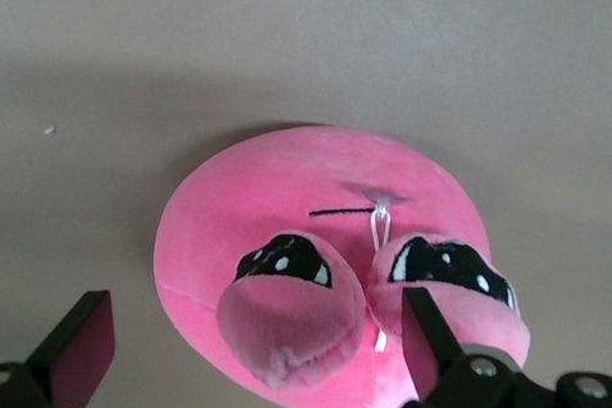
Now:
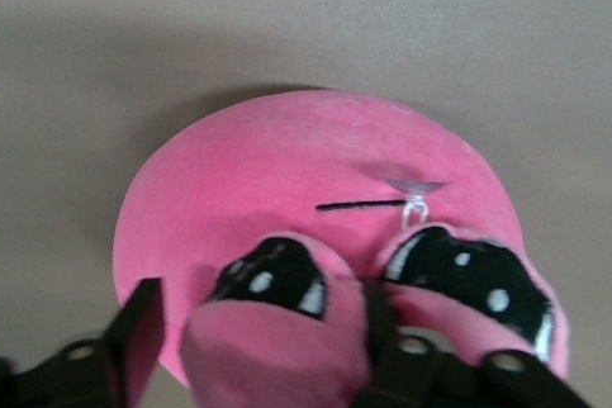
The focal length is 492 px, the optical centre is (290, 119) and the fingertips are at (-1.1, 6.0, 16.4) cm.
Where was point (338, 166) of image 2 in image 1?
[327, 183]
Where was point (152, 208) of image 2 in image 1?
[185, 217]
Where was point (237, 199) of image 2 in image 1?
[250, 208]
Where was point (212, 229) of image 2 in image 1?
[231, 231]
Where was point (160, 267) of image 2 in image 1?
[192, 261]
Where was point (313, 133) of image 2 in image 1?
[310, 159]
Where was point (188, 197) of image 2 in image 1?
[212, 207]
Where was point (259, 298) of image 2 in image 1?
[283, 273]
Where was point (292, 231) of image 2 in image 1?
[296, 229]
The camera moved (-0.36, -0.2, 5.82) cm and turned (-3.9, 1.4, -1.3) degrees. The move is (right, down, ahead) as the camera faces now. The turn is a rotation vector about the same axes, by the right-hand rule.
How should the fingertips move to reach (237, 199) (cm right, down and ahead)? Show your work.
In image 1: (250, 208)
Lens distortion: small
Without the rotation = (250, 208) rotated by (3.9, -1.4, 1.3) degrees = (237, 173)
Shift in y = 173 - 199 = -26 px
Pixels from centre = 173 - 119 = 54 px
Depth = (focal length * move down - pixels from centre * move ahead) / shift = (492 * (-0.2) - 54 * 5.82) / (-26) = (-98.4 - 314.28) / (-26) = -412.68 / (-26) = 15.9 cm
Right of the camera = (x - centre x) * depth / focal length = (237 - 290) * 15.9 / 492 = -1.7 cm
Down from the camera = (y - centre y) * depth / focal length = (199 - 119) * 15.9 / 492 = 2.6 cm
Offset = (right, down, depth) - fingertips = (-1.7, 2.6, 15.9) - (-1.1, 6.0, 16.4) = (-0.6, -3.4, -0.5) cm
Between the fingers? no
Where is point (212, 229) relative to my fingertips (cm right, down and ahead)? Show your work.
In image 1: (231, 231)
Lens distortion: small
Without the rotation = (231, 231) rotated by (3.9, -1.4, 1.3) degrees = (217, 195)
Shift in y = 195 - 229 = -34 px
Pixels from centre = 195 - 119 = 76 px
Depth = (focal length * move down - pixels from centre * move ahead) / shift = (492 * (-0.2) - 76 * 5.82) / (-34) = (-98.4 - 442.32) / (-34) = -540.72 / (-34) = 15.9 cm
Right of the camera = (x - centre x) * depth / focal length = (212 - 290) * 15.9 / 492 = -2.5 cm
Down from the camera = (y - centre y) * depth / focal length = (229 - 119) * 15.9 / 492 = 3.6 cm
Offset = (right, down, depth) - fingertips = (-2.5, 3.6, 15.9) - (-1.1, 6.0, 16.4) = (-1.4, -2.4, -0.5) cm
Between the fingers? no
